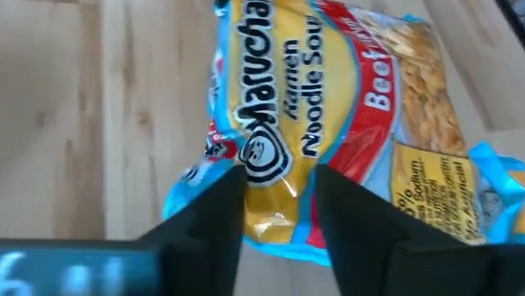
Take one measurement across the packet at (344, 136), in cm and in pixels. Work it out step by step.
True size ≈ 10.1 cm
Endpoints: (209, 107), (470, 163)
Size in the image = √((470 - 209)² + (163 - 107)²) = 267 px
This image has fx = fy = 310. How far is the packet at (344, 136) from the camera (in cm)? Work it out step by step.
Distance = focal length · true size / size in the image = 310 · 10.1 / 267 = 11.7 cm
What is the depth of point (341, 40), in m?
0.12
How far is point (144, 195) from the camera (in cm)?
11.7
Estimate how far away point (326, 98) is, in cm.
10.8
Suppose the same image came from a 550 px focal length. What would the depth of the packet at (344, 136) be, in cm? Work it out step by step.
Distance = focal length · true size / size in the image = 550 · 10.1 / 267 = 20.8 cm
